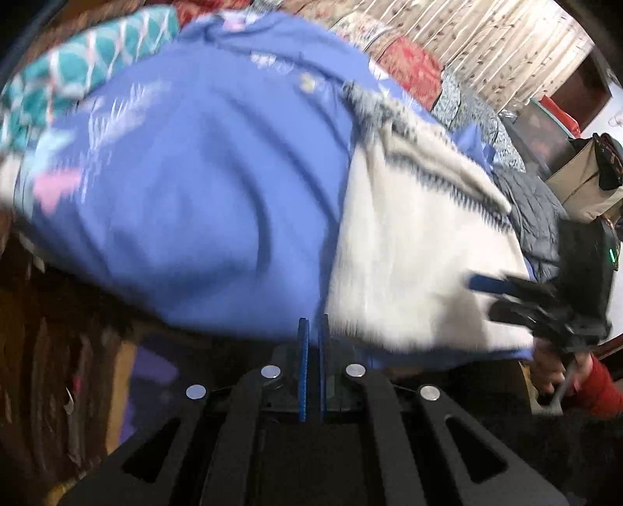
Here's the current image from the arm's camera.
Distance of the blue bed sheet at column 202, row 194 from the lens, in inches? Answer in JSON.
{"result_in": 8.4}
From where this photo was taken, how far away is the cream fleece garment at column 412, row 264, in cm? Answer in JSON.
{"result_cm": 24.9}
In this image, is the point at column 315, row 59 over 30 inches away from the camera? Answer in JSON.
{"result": false}
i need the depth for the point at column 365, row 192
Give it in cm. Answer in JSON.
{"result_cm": 26.1}
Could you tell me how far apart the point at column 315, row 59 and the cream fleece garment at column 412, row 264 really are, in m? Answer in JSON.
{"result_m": 0.557}
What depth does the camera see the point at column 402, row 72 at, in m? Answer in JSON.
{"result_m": 0.512}
